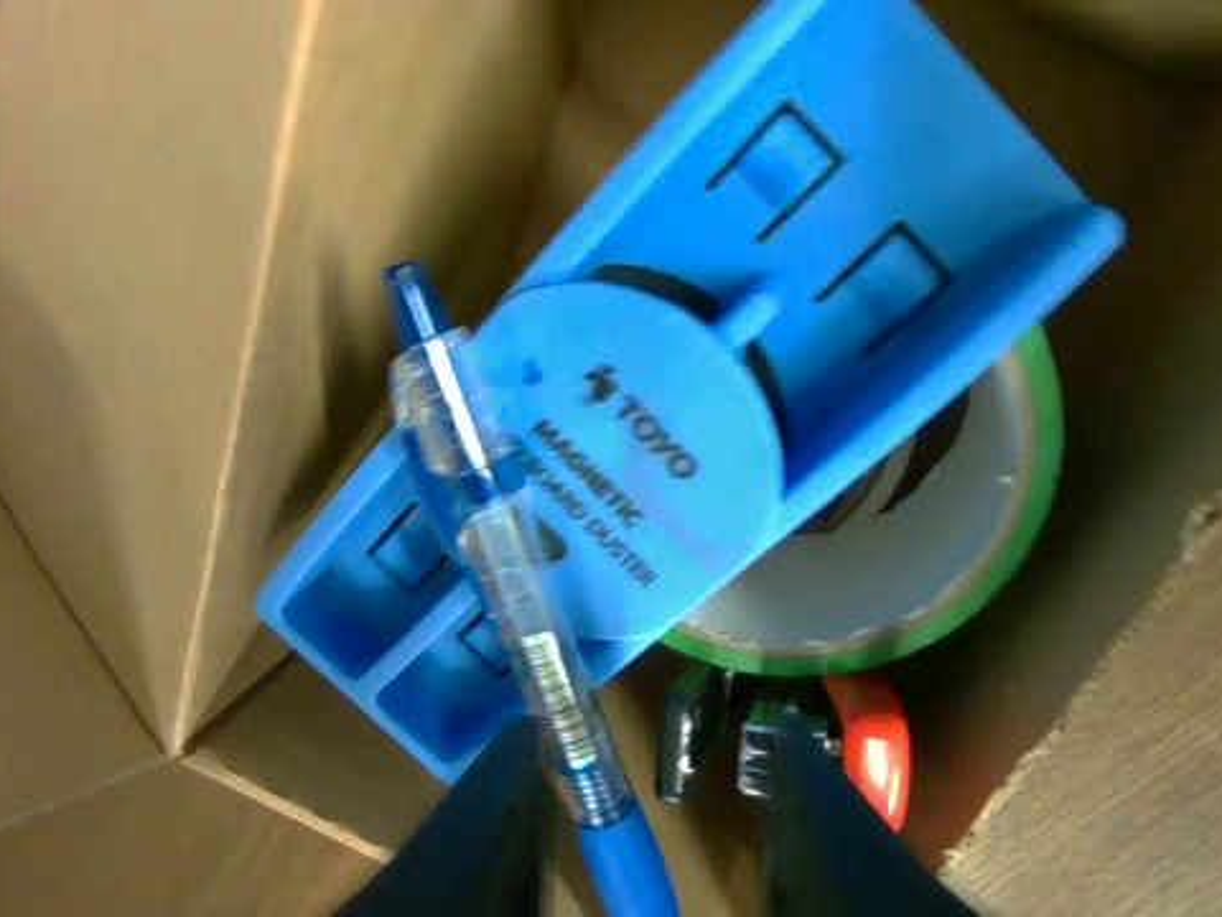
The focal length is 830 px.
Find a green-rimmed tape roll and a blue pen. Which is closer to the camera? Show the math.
Green-rimmed tape roll: pixel (854, 594), depth: about 15.2 cm
Blue pen: pixel (474, 495), depth: about 11.3 cm
Comparison: 11.3 < 15.2
Closer to the camera: blue pen
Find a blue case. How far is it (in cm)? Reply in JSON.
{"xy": [836, 230], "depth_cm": 11.5}
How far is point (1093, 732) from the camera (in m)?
0.228
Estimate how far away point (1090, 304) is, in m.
0.176
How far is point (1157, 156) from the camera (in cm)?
17.6
